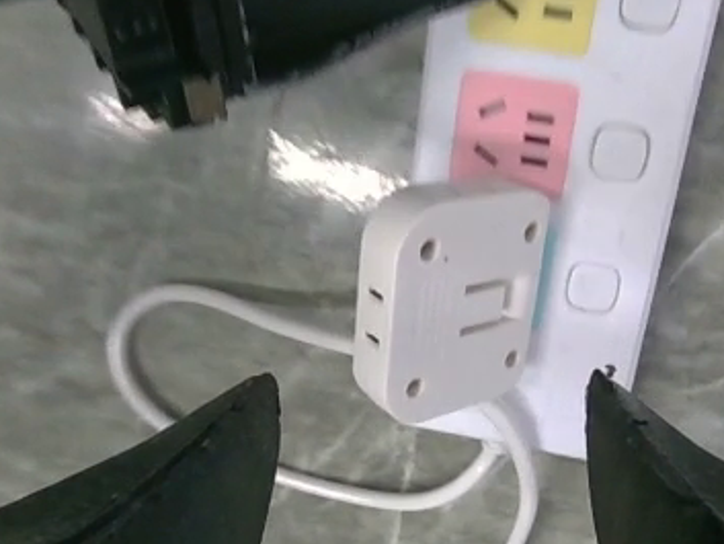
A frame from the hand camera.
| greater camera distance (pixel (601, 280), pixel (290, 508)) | Pixel (290, 508). |
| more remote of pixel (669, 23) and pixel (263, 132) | Pixel (263, 132). |
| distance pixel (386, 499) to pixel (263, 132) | 5.9 inches. |
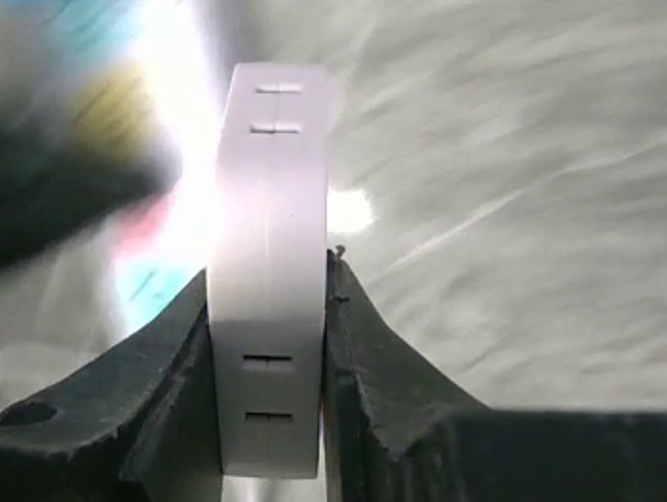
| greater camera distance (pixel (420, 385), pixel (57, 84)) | Pixel (57, 84). |
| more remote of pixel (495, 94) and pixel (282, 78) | Pixel (495, 94). |
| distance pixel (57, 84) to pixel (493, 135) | 8.0 inches. |
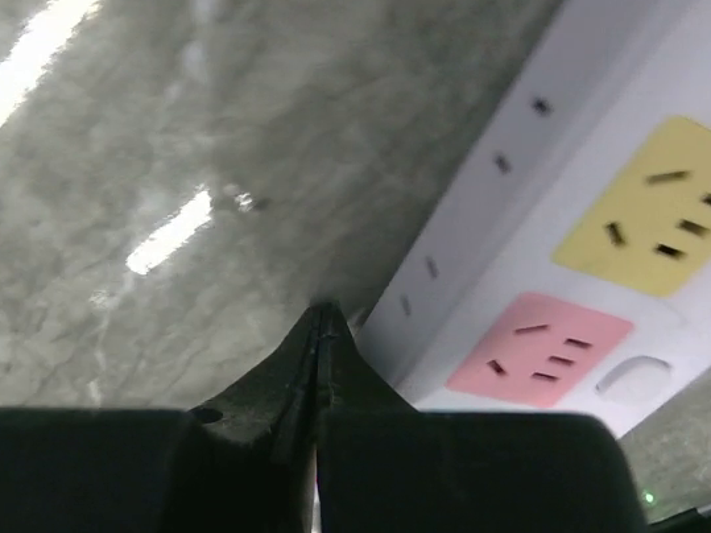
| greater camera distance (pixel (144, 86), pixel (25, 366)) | Pixel (25, 366). |
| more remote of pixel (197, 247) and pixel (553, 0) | Pixel (197, 247). |
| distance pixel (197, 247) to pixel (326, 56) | 2.3 inches. |
